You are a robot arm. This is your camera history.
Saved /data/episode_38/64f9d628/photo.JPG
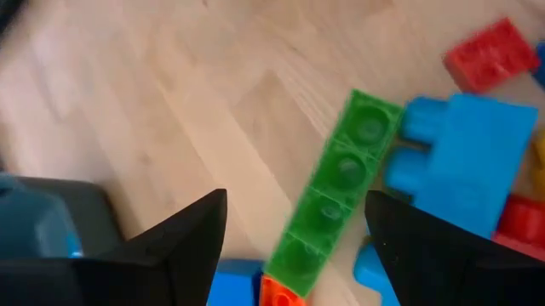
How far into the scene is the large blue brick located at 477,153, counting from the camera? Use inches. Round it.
6 inches
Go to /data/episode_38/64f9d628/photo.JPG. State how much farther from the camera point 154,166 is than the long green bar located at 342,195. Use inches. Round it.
4 inches
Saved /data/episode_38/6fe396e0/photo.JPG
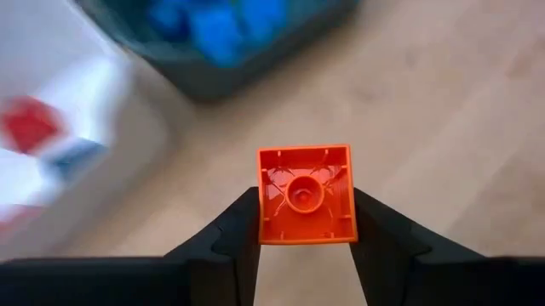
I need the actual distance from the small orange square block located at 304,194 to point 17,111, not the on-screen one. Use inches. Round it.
10 inches
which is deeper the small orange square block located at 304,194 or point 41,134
point 41,134
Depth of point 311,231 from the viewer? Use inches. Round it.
4 inches
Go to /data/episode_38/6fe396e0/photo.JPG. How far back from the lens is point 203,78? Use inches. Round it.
7 inches
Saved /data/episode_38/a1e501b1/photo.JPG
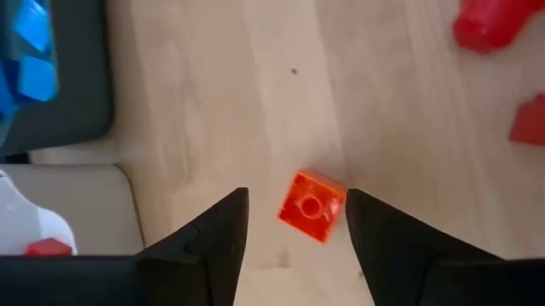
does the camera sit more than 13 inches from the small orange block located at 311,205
no
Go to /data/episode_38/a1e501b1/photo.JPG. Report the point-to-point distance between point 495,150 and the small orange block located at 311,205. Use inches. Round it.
4 inches
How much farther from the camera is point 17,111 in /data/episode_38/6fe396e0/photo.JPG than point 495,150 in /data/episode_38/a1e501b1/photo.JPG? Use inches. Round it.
3 inches
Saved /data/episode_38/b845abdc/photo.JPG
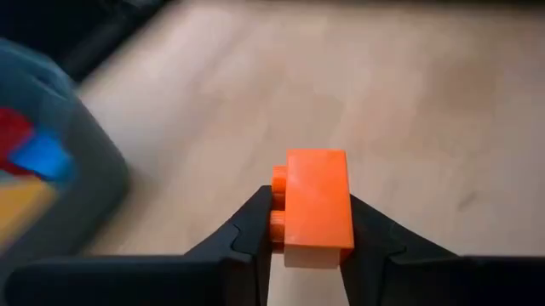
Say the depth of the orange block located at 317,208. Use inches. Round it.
3 inches
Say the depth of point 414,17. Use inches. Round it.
9 inches
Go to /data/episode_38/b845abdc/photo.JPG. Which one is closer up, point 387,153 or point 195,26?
point 387,153
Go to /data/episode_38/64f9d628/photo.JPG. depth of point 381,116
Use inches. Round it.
6 inches
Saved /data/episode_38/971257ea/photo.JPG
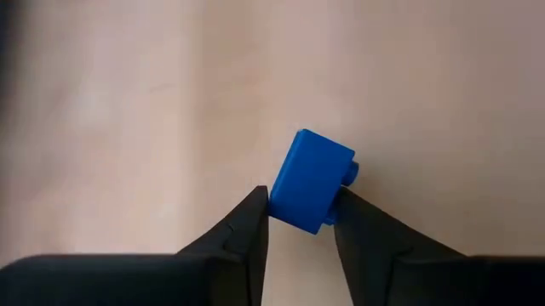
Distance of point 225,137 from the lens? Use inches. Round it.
6 inches
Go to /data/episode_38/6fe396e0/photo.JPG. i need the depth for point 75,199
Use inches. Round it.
8 inches
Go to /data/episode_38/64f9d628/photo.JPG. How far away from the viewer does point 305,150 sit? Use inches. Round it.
8 inches
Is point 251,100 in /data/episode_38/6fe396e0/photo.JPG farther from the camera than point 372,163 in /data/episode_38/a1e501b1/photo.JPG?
yes
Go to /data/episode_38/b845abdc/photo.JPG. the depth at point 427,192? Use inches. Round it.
6 inches
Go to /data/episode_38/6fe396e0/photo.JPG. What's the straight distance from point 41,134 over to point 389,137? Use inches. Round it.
10 inches
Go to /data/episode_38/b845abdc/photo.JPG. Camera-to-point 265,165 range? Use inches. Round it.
7 inches
